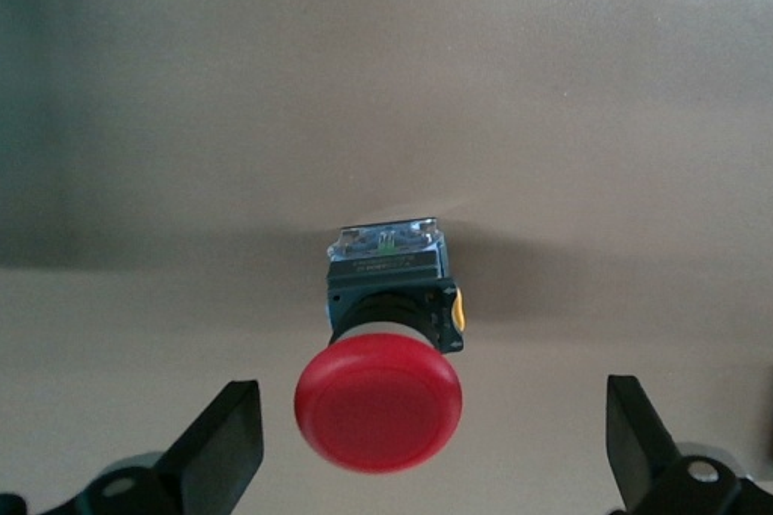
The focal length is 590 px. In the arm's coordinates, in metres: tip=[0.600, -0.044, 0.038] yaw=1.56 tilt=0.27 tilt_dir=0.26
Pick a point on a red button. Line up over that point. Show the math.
Red button: at (381, 394)
Going straight down, the gripper lands at: (437, 392)
Gap right in the picture ≈ -0.012 m
Gap up in the picture ≈ 0.025 m
Picture right, in the arm's axes = (cos(yaw), sin(yaw)) = (cos(1.56), sin(1.56)) = (0.011, 1.000)
Picture up, in the arm's axes = (-sin(yaw), cos(yaw)) = (-1.000, 0.011)
Move = gap right · picture right + gap up · picture up = -0.012 · (0.011, 1.000) + 0.025 · (-1.000, 0.011) = (-0.025, -0.012) m
Target = tip + move = (0.600, -0.044) + (-0.025, -0.012) = (0.575, -0.056) m
Length of the move = √((-0.025)² + (-0.012)²) = 0.028 m
Lined up before the move (within 0.02 m)? 0.028 ≥ 0.02, so no
